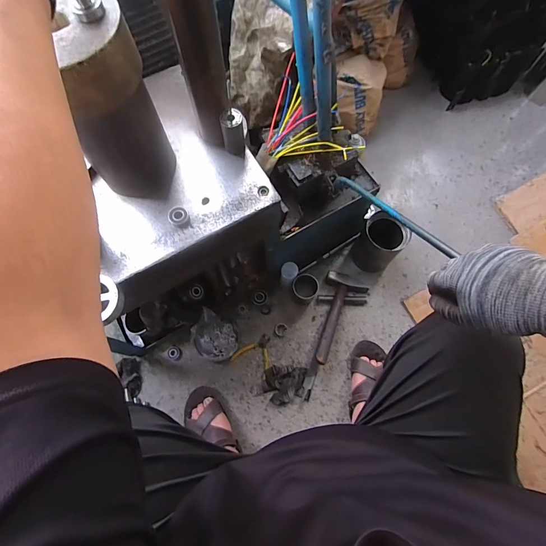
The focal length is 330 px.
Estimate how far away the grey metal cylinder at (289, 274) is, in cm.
93.1
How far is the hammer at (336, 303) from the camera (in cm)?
91.7
